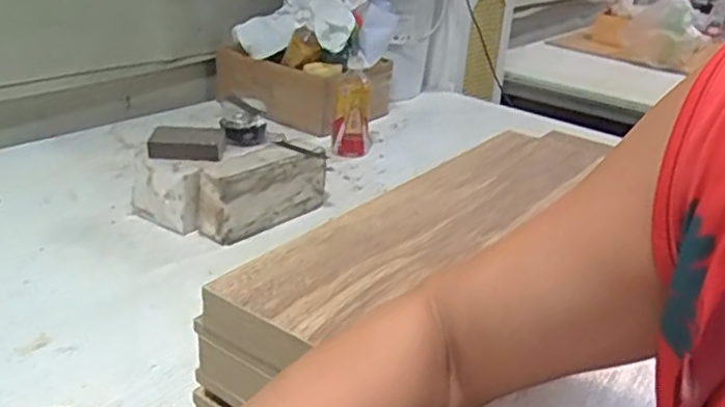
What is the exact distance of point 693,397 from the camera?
0.236m

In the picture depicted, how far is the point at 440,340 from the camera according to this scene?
1.245 feet

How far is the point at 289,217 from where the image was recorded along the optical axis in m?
1.037

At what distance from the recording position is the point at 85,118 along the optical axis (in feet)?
4.476

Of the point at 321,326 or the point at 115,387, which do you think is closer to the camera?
the point at 321,326

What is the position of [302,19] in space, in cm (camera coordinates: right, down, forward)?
(-12.4, -38.2, 142.4)

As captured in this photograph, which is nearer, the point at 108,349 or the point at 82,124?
the point at 108,349

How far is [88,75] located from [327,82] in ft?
1.521

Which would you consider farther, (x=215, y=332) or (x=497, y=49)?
(x=497, y=49)

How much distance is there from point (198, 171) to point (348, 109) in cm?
39.3

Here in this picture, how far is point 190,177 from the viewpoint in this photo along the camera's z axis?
94.6cm

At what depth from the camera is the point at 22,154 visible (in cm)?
120.7

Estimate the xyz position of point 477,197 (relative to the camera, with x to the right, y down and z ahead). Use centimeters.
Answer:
(12.1, -0.6, 72.4)

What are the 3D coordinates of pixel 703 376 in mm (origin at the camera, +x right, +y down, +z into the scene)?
(118, 60, 237)

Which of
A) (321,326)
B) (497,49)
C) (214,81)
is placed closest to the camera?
(321,326)

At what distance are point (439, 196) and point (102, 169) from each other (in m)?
0.678

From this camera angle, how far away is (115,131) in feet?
4.435

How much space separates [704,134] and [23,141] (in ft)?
4.202

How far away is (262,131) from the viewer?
1.057 meters

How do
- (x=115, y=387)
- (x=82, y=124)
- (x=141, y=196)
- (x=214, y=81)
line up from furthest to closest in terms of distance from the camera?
(x=214, y=81), (x=82, y=124), (x=141, y=196), (x=115, y=387)

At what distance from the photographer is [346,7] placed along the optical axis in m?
1.395

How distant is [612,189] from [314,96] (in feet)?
3.648

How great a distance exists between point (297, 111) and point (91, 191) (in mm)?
444
